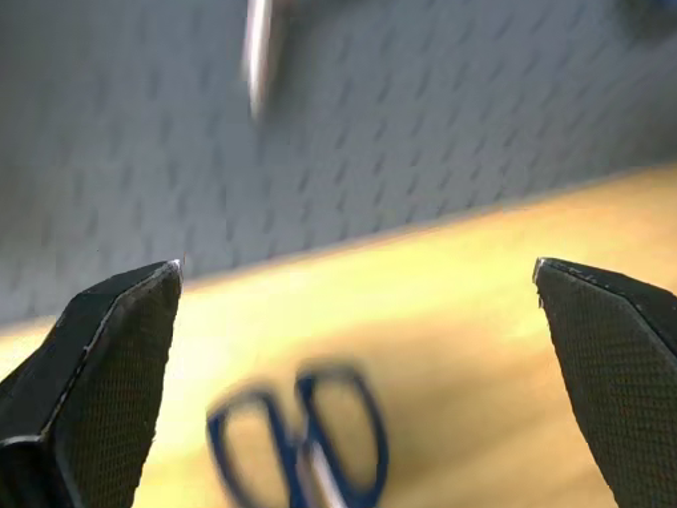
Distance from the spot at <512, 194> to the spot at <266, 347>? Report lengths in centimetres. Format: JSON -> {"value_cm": 22.3}
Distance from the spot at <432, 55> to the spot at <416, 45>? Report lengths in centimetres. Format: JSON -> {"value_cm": 1.3}
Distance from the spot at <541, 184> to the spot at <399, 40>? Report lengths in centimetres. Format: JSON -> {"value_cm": 18.3}
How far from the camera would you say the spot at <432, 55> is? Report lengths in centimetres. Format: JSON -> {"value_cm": 30.0}
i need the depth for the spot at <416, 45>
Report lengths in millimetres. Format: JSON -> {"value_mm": 293}
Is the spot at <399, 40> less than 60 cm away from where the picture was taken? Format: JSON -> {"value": true}
